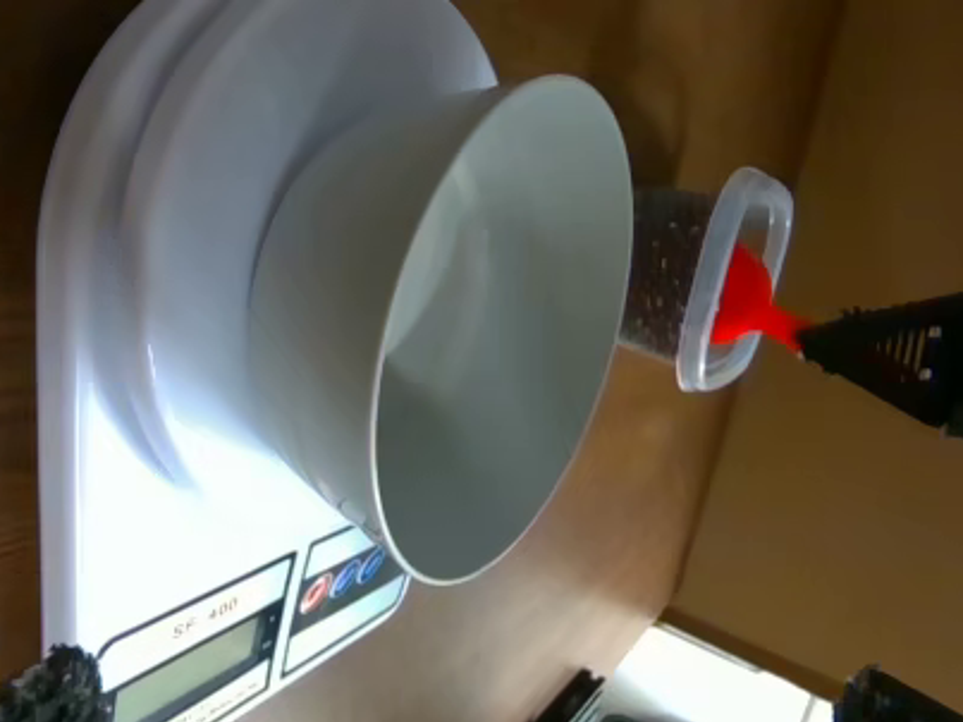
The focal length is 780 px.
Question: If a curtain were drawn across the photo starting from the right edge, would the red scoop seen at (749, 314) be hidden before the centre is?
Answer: Yes

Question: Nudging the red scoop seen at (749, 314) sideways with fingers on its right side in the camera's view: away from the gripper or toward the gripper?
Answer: Toward the gripper

